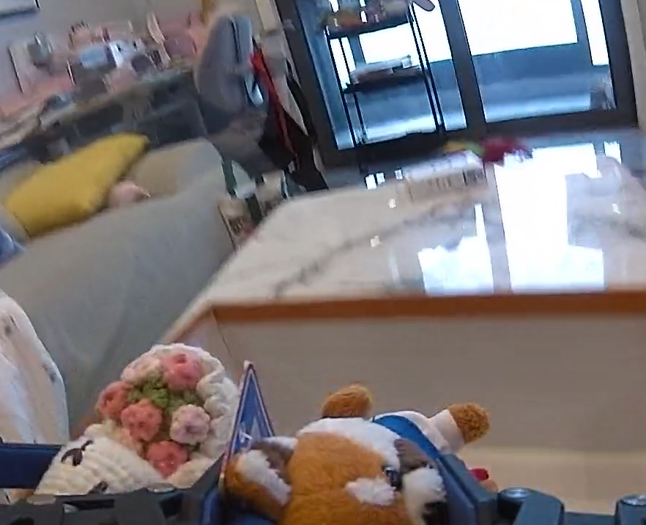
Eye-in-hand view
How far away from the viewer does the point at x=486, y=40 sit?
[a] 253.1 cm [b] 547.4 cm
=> a
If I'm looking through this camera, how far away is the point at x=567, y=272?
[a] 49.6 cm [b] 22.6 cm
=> a
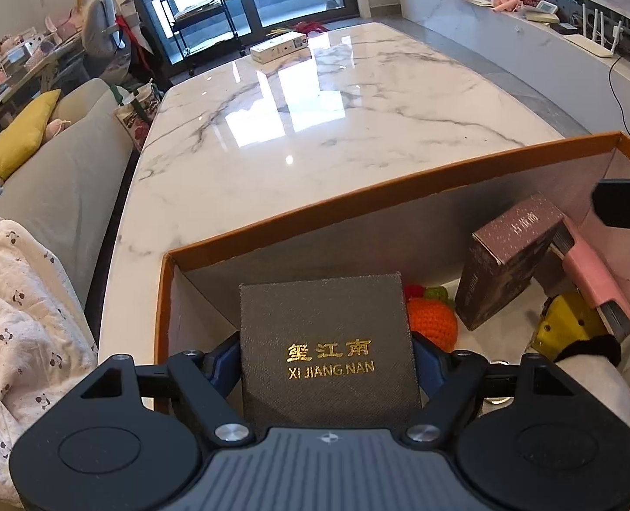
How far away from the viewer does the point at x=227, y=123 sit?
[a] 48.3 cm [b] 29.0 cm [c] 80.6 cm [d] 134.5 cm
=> a
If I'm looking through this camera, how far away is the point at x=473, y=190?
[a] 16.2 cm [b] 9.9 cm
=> a
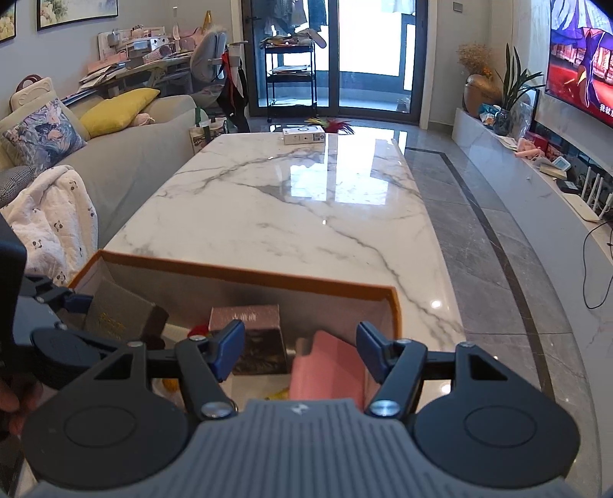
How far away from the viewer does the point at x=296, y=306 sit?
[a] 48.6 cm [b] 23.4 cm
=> b
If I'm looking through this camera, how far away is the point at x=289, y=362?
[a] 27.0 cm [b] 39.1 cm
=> a
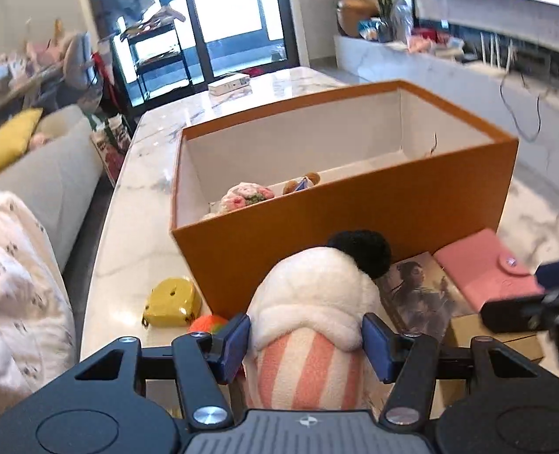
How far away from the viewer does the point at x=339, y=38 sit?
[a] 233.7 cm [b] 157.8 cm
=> a
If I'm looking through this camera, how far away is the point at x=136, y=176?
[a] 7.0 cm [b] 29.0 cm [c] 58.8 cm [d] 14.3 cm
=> c
